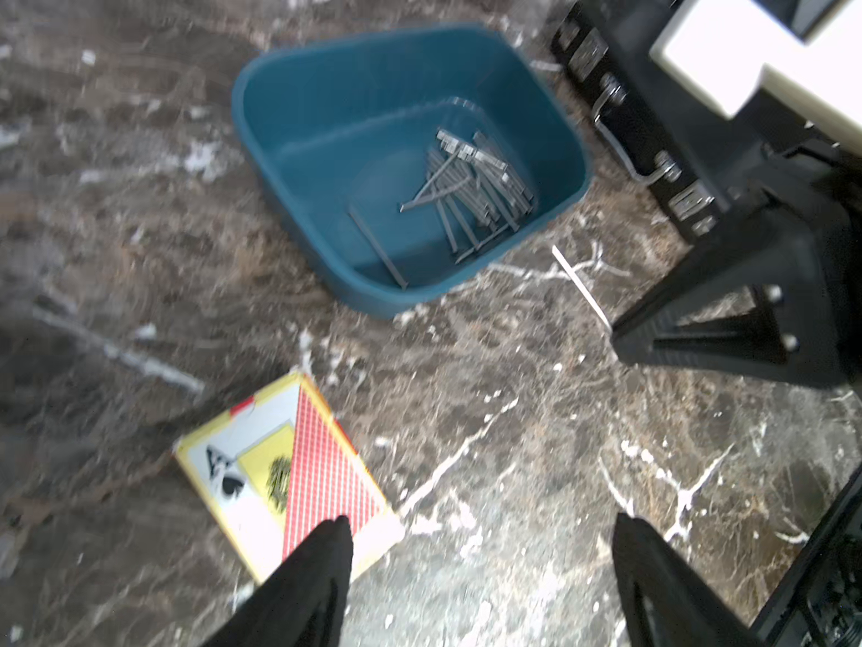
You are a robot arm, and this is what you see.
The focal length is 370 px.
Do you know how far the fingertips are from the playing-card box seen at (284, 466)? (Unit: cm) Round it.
Close to 15 centimeters.
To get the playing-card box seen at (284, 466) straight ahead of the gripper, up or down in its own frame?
Go down.
